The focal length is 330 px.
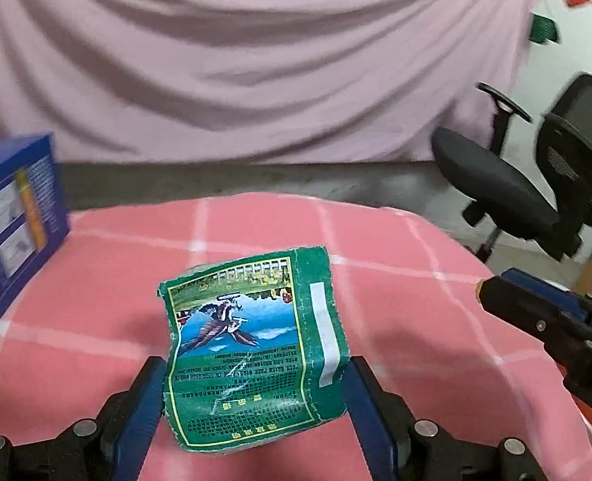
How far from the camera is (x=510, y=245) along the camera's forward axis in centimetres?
158.9

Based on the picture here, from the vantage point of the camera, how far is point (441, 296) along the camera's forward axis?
0.811ft

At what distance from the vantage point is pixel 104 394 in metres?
0.112

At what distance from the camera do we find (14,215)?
0.402ft

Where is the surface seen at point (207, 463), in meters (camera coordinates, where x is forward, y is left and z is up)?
(0.103, 0.032, -0.086)

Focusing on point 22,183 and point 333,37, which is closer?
point 22,183

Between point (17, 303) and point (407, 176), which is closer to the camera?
point (17, 303)

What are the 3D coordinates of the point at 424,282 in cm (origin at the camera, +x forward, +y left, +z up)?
(25.8, -10.8, -3.3)

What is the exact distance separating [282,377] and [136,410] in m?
0.048

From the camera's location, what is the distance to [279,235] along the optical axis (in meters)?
0.256

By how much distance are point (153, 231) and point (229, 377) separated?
0.156 metres

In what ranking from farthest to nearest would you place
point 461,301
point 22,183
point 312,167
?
point 312,167, point 461,301, point 22,183

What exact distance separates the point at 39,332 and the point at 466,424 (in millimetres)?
237

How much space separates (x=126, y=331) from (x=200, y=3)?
854 millimetres

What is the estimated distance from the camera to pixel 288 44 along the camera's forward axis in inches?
31.51

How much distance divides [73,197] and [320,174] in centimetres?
87.5

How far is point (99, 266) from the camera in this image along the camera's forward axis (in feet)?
0.580

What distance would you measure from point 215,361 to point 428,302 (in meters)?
0.187

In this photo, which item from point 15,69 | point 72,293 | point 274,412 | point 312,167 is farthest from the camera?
point 312,167

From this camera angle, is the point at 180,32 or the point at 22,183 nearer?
the point at 22,183

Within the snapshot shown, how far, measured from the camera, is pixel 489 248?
2.909 ft

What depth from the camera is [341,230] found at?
286mm

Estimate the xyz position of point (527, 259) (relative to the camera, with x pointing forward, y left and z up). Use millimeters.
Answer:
(1531, -1328, -62)
